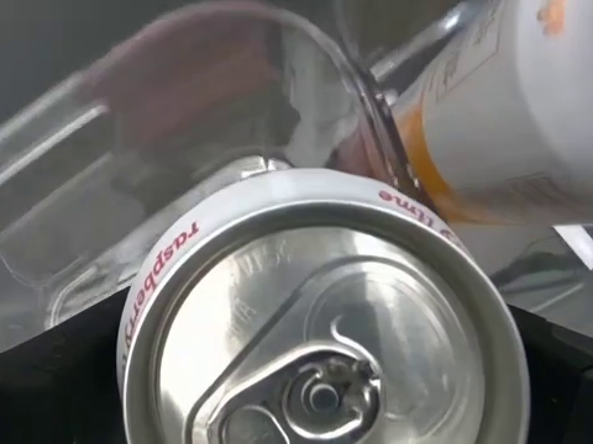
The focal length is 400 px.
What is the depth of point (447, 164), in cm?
11.5
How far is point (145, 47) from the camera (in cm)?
19.0
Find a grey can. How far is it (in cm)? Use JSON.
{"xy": [319, 327], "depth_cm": 6.4}
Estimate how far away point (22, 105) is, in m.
0.196
